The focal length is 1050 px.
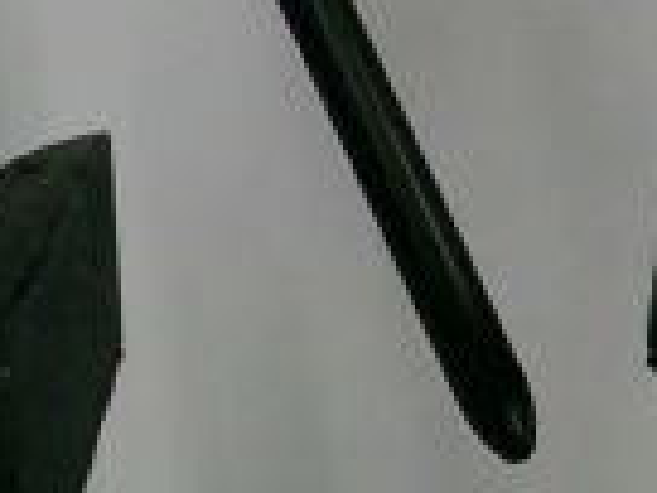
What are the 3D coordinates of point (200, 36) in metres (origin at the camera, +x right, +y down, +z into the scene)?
(-0.028, -0.046, 0.223)

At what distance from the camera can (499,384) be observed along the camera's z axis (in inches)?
4.43

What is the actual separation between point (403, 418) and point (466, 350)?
0.130 metres

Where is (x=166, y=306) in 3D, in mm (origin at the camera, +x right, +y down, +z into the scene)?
(-33, 12, 216)

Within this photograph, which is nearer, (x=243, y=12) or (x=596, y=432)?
(x=243, y=12)

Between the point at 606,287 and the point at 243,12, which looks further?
the point at 606,287

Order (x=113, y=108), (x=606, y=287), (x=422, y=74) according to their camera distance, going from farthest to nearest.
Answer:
1. (x=606, y=287)
2. (x=422, y=74)
3. (x=113, y=108)

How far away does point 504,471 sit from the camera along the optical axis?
9.91 inches

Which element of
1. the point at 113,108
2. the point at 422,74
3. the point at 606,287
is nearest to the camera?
the point at 113,108

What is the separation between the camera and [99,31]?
213mm

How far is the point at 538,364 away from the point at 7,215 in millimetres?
193

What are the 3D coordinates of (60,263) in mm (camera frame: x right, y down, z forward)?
(-22, 1, 84)

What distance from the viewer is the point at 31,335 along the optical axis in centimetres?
7.7

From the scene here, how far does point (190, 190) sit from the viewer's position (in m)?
0.220

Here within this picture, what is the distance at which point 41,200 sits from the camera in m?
0.087

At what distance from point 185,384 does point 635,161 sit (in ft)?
0.446

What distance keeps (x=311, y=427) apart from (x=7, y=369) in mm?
162

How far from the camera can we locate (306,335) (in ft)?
0.756

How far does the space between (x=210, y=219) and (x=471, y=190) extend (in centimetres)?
6.8

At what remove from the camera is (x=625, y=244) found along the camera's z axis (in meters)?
0.274

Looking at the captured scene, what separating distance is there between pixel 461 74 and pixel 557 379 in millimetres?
78

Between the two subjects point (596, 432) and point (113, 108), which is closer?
point (113, 108)

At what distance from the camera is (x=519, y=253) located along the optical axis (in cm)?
25.8
